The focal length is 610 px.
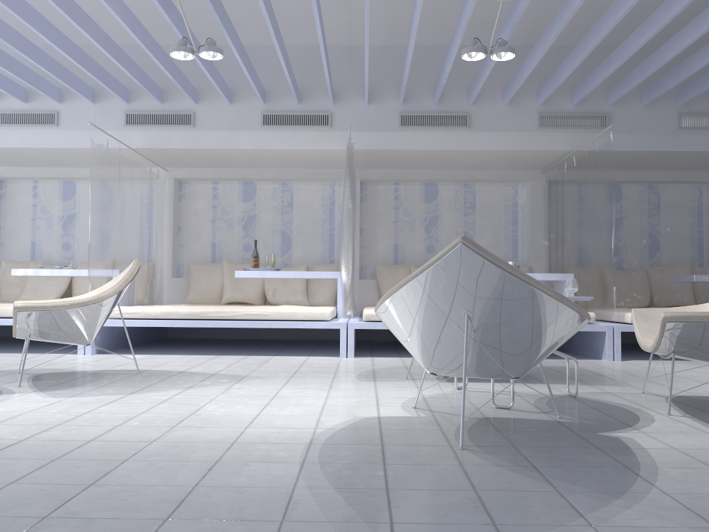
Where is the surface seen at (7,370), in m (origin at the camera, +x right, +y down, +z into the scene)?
(-2.33, 0.70, 4.12)

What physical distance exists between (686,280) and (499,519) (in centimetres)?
543

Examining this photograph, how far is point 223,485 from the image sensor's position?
5.66 feet

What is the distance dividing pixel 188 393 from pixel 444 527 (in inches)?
84.2

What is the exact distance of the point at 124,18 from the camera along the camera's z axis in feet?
14.4

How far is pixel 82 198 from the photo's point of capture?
7.47 metres

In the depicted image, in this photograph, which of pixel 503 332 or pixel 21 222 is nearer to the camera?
pixel 503 332

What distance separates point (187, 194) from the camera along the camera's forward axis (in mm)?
7450

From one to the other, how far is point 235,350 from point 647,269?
4767 millimetres

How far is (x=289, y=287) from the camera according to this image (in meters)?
6.96

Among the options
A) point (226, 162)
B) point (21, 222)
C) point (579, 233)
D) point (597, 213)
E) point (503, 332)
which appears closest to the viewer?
point (503, 332)

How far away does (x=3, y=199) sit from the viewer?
7486 millimetres

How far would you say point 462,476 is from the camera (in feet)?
6.01

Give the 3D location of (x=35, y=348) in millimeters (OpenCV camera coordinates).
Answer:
(-2960, 768, 5700)

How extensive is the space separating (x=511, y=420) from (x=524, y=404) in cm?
44

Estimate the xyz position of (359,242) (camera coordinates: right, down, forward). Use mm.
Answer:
(53, -280, 7189)

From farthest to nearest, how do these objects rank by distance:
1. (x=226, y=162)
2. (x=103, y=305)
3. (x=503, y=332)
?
(x=226, y=162) > (x=103, y=305) > (x=503, y=332)

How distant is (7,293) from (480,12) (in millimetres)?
5952

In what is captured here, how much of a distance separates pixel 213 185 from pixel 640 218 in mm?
5142

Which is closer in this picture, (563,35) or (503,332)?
(503,332)

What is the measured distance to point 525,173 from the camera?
7.19 metres

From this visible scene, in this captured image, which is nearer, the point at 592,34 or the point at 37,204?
the point at 592,34

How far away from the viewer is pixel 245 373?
4.09 meters
